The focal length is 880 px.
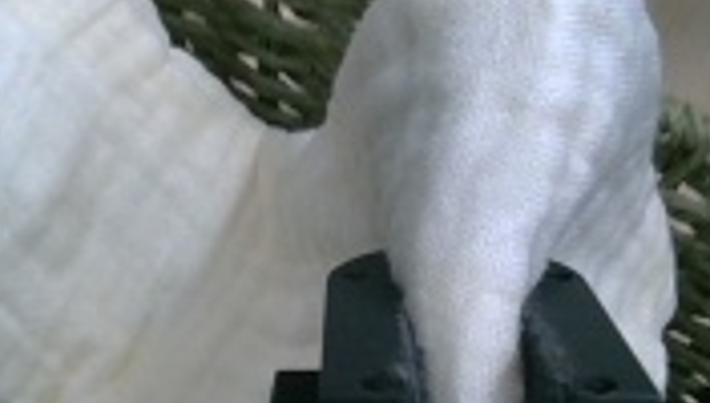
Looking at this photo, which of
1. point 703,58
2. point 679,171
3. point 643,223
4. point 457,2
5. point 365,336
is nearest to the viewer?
point 365,336

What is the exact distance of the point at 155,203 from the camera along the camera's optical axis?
0.15 meters

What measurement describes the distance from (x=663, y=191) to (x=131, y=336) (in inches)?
3.78

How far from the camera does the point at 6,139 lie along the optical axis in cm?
15.0

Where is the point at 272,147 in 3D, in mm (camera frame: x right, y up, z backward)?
(-15, 10, -160)

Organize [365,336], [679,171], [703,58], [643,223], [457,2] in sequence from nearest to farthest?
[365,336] < [457,2] < [643,223] < [679,171] < [703,58]

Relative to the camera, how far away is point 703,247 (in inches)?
6.32

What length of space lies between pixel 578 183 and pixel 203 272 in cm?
7.1

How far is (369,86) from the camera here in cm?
12.0

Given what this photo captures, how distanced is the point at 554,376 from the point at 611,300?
4.9 centimetres

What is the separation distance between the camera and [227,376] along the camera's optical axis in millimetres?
138

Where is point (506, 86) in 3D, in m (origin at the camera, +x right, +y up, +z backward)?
(0.018, 0.013, -0.103)

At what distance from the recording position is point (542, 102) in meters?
0.10

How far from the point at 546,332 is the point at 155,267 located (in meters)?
0.08

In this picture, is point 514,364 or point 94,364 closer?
point 514,364

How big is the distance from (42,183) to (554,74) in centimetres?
8.6

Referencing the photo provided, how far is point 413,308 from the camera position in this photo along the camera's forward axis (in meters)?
0.09

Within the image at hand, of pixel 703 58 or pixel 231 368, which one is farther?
pixel 703 58

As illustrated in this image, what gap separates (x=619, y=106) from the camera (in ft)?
0.35

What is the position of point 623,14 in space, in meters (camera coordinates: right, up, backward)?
(0.033, 0.023, -0.109)

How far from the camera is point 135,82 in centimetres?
15.7

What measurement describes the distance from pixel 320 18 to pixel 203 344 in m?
0.07

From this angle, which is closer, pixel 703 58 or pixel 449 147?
pixel 449 147
